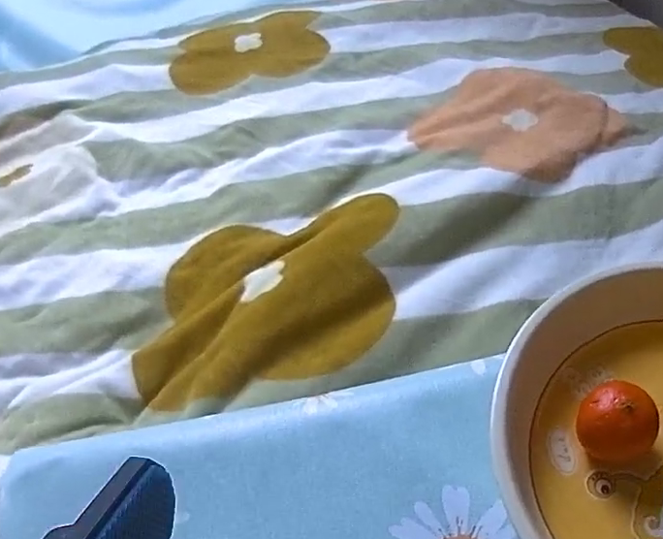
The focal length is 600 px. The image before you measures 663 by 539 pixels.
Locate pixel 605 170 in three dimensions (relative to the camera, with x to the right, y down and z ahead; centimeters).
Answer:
(32.8, -12.4, 66.5)

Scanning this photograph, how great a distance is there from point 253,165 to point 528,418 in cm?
56.0

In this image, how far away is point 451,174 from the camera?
0.661 metres

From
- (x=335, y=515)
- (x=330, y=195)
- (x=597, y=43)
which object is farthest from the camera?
(x=597, y=43)

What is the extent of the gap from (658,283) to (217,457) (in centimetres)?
23.4

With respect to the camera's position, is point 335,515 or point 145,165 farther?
point 145,165

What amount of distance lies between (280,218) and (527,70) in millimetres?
463

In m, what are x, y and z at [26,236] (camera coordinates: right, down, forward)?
(-0.395, -0.045, 0.699)

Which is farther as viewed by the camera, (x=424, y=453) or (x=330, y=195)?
(x=330, y=195)

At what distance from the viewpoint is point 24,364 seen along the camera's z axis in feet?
1.856

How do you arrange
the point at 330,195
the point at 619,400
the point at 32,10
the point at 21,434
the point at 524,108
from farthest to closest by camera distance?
the point at 32,10, the point at 524,108, the point at 330,195, the point at 21,434, the point at 619,400

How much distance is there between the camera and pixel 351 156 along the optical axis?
72.9 centimetres

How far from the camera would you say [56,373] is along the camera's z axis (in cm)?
55.5

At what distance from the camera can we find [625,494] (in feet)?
0.720

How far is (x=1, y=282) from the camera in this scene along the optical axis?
2.127 feet

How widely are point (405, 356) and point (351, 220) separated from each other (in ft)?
0.547

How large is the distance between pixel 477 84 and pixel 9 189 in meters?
0.689

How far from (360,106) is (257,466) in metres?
0.634

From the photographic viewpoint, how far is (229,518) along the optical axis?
0.802 ft

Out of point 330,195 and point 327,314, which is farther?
point 330,195

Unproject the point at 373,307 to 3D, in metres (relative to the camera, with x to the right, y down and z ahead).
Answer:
(0.038, 0.035, 0.547)

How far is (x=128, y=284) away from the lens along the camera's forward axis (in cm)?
62.4

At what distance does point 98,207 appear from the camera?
0.722m
